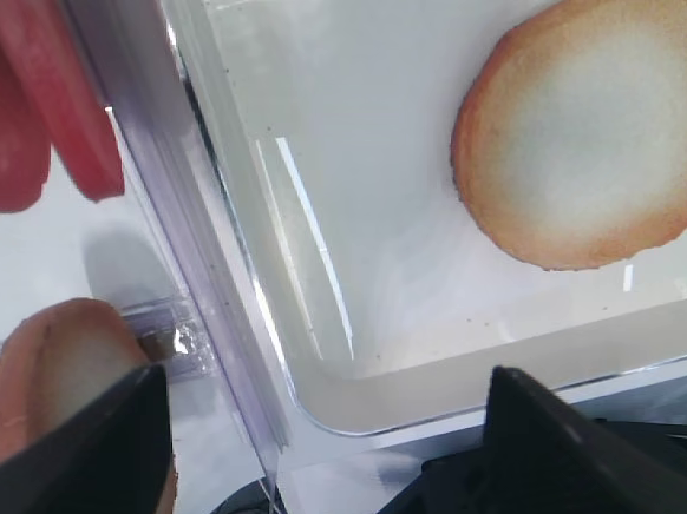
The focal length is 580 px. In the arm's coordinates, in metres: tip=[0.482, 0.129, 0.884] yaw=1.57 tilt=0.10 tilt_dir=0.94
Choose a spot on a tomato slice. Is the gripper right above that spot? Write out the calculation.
Tomato slice: at (28, 26)
Going straight down, the gripper lands at: (302, 217)
Offset right in the image ≈ -0.051 m
Offset up in the image ≈ 0.070 m
Image right, in the arm's axes = (cos(yaw), sin(yaw)) = (cos(1.57), sin(1.57)) = (0.001, 1.000)
Image up, in the arm's axes = (-sin(yaw), cos(yaw)) = (-1.000, 0.001)
Move = offset right × image right + offset up × image up = -0.051 × (0.001, 1.000) + 0.070 × (-1.000, 0.001) = (-0.070, -0.051) m
New position = tip + move = (0.482, 0.129) + (-0.070, -0.051) = (0.412, 0.078) m
Distance to move = √((-0.070)² + (-0.051)²) = 0.087 m
Lined up (within 0.02 m)? 0.087 ≥ 0.02, so no
